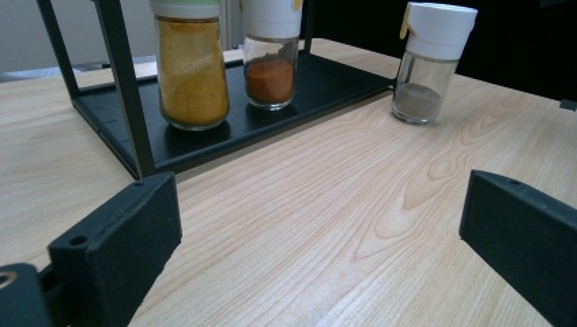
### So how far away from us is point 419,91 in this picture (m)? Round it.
0.35 m

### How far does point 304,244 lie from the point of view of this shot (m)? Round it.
0.21 m

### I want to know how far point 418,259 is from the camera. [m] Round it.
0.21 m

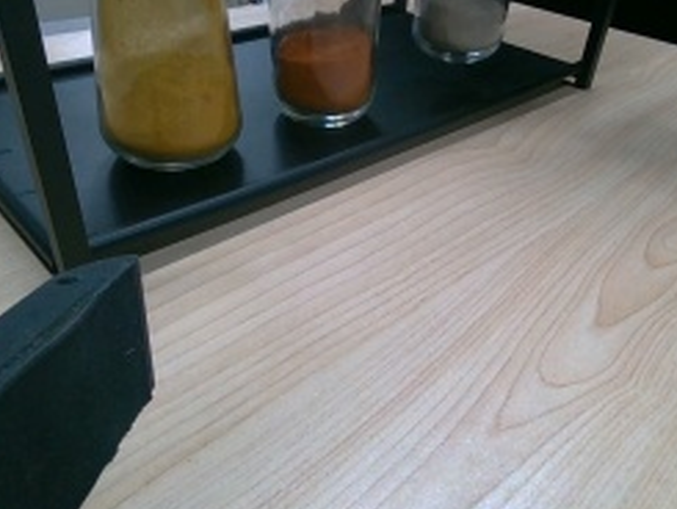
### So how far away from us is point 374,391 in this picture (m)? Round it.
0.21 m

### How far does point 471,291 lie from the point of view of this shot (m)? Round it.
0.26 m

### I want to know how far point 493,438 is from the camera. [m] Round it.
0.20 m

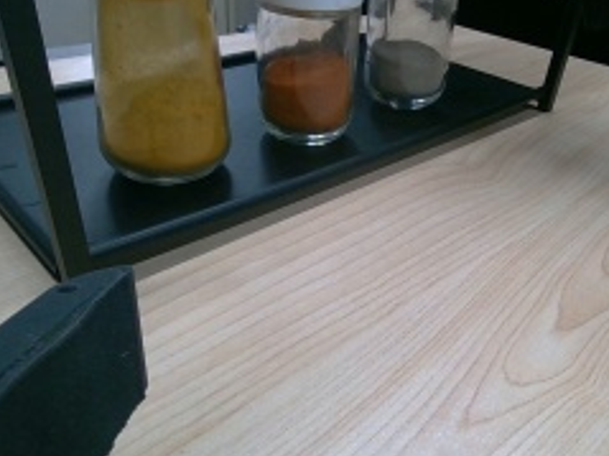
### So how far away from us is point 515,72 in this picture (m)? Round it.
0.57 m

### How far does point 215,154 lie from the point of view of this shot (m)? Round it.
0.31 m

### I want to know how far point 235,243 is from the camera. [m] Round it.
0.29 m

